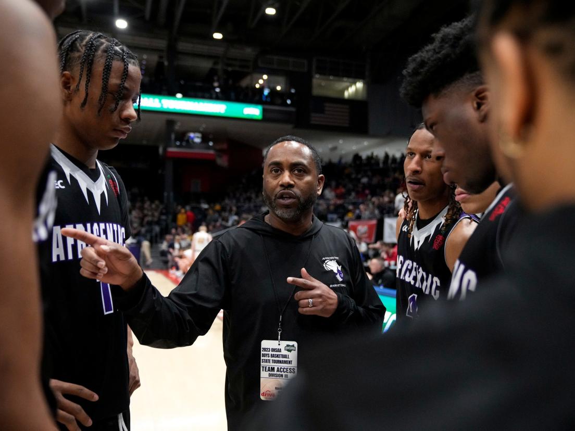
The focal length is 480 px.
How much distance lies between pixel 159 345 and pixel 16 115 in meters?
1.42

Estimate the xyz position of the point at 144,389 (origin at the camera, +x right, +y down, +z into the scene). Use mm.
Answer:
(-1407, 1715, 4759)

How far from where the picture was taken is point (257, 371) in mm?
2084

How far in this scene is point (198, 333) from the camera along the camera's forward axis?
79.5 inches

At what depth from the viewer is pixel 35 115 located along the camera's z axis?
688 millimetres

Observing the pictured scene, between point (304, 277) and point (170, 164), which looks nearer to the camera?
point (304, 277)

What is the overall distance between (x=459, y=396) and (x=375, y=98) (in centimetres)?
2332

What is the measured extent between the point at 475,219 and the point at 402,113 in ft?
70.9

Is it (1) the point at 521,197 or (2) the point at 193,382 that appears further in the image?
(2) the point at 193,382

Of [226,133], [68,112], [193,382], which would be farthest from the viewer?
[226,133]

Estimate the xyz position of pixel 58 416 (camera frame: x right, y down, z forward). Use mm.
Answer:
(-536, 470, 1135)

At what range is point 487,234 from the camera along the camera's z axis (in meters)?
0.95

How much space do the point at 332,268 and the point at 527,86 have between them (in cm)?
182

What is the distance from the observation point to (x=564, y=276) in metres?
0.43

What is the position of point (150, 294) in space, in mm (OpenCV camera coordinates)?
(-484, 280, 1703)

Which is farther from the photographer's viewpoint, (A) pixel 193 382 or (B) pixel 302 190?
(A) pixel 193 382

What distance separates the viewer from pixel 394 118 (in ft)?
74.1

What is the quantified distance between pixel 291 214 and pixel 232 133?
21842mm

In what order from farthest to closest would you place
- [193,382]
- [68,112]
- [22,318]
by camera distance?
[193,382] > [68,112] > [22,318]

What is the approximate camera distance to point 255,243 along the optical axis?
227 cm

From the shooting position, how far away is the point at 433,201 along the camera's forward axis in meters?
2.37

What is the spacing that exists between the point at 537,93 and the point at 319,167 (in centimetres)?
205

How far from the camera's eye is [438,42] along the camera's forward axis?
4.26 ft
